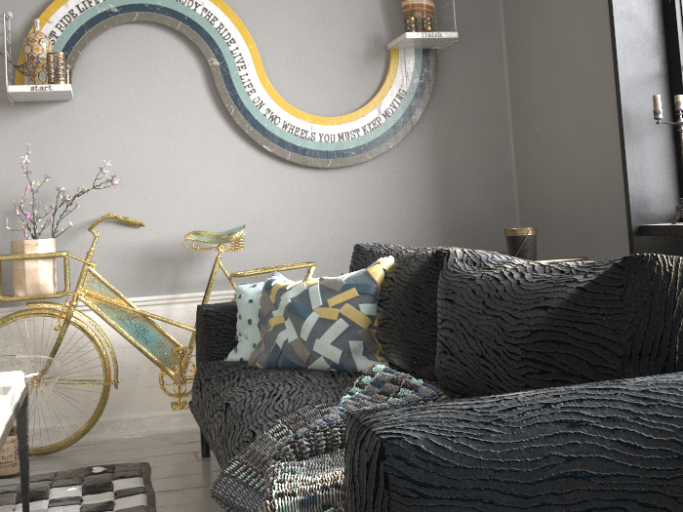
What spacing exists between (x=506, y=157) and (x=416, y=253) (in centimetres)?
170

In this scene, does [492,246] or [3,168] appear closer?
[3,168]

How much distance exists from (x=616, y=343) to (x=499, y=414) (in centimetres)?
46

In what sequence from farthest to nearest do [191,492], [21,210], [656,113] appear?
[21,210], [656,113], [191,492]

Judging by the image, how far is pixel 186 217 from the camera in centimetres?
387

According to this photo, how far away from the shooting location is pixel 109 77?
3.76 metres

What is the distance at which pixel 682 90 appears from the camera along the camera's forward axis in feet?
11.0

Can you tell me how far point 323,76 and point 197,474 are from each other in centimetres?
188

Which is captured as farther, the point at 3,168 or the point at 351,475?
the point at 3,168

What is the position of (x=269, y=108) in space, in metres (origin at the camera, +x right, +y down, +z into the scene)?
(-0.33, -0.68, 3.92)

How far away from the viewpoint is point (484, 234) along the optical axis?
4.27m

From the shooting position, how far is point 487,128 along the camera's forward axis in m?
4.26

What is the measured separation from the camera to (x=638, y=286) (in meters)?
1.70

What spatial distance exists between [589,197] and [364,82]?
1166 mm

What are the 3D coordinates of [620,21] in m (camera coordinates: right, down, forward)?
(1.08, -0.91, 3.33)

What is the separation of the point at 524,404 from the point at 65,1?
9.94 ft

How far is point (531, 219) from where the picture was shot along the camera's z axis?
4.18 m

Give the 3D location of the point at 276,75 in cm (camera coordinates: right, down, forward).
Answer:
(-30, -84, 396)

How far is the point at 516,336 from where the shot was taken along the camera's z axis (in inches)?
74.4

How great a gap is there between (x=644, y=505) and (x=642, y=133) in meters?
2.29

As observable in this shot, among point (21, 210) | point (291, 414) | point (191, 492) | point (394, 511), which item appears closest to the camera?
point (394, 511)

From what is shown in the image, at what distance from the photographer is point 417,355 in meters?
2.61

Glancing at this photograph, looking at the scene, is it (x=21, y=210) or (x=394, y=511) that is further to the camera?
(x=21, y=210)
